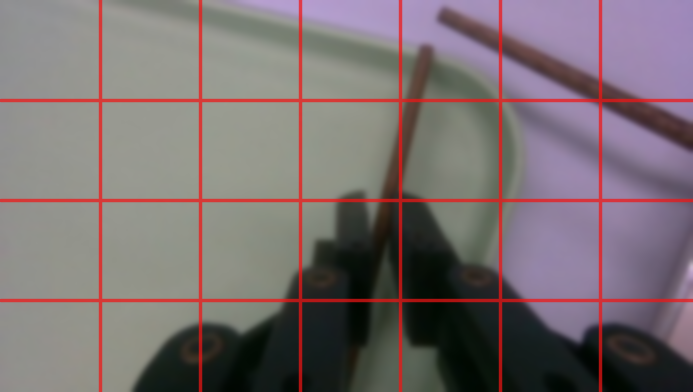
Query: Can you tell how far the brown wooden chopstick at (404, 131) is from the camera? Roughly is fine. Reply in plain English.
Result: Its depth is about 0.12 m.
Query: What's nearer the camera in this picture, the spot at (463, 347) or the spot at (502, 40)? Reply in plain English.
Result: The spot at (463, 347) is nearer the lens.
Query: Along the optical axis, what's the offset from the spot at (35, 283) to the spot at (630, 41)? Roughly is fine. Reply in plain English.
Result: About -0.05 m.
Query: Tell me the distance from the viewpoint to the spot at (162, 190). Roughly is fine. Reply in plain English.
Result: Around 0.15 m.
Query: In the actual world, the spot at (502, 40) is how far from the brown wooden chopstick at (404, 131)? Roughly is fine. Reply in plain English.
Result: About 0.04 m apart.
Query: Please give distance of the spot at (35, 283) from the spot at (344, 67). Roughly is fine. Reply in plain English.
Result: Just about 0.17 m.
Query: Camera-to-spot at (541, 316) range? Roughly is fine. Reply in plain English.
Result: Roughly 0.11 m from the viewpoint.
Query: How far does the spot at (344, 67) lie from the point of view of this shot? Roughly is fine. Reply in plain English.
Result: Somewhere near 0.13 m.
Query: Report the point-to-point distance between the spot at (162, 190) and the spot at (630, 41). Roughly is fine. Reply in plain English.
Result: ~0.18 m
